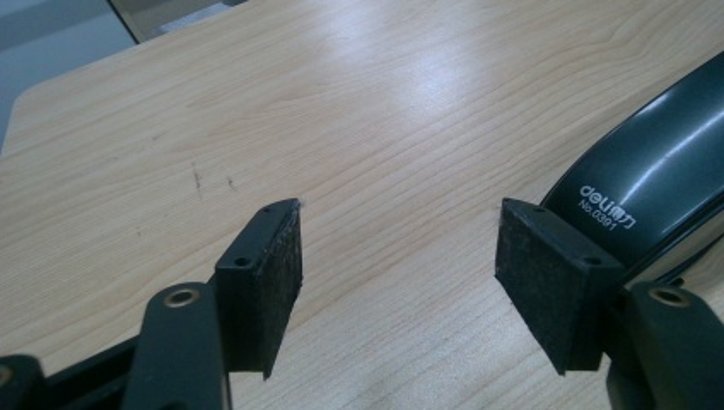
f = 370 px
sensor-to-point [154, 28] distance: 48.3 inches.
pixel of the stapler: [658, 171]
